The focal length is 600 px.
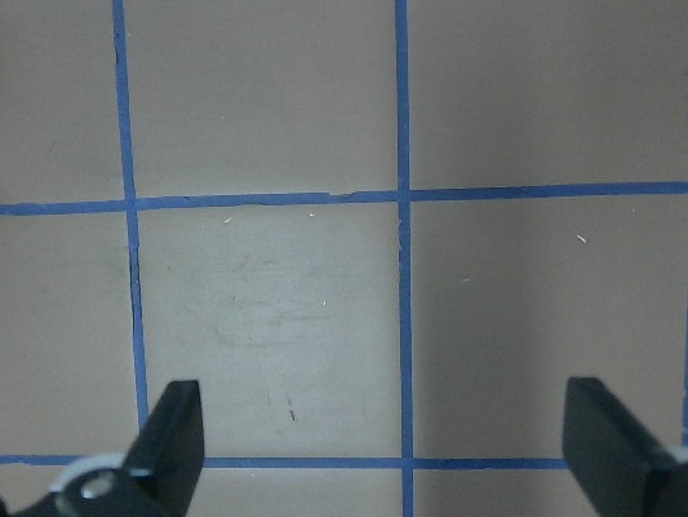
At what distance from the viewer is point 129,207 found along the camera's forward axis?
1.731 feet

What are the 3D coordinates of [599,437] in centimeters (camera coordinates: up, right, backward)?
(-3.7, 5.2, -12.5)

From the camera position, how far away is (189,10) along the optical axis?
0.503m

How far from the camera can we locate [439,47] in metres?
0.493

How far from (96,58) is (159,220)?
0.148m

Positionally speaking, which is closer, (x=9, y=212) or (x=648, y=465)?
(x=648, y=465)

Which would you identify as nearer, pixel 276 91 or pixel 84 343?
pixel 276 91

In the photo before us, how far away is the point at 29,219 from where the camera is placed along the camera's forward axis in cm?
53.5

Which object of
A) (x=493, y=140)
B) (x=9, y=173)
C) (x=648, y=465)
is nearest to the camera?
(x=648, y=465)

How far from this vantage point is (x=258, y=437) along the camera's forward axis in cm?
54.5

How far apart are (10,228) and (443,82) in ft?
1.314

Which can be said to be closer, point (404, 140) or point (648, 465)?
point (648, 465)

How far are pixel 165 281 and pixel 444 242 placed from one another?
24.6 centimetres

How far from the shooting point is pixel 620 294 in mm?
508

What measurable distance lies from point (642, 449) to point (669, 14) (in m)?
0.479

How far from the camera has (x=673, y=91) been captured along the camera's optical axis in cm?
48.5

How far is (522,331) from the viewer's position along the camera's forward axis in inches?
20.38

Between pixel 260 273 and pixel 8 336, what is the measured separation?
0.794 feet

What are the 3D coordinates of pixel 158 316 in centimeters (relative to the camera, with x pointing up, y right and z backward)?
(-5.1, -16.6, -53.8)

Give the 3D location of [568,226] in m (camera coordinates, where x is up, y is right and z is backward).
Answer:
(0.026, 0.187, -0.504)

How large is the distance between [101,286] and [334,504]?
28.7 centimetres

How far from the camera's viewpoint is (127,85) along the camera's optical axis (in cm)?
51.4

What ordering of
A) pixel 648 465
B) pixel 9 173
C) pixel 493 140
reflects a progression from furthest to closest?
pixel 9 173 > pixel 493 140 > pixel 648 465
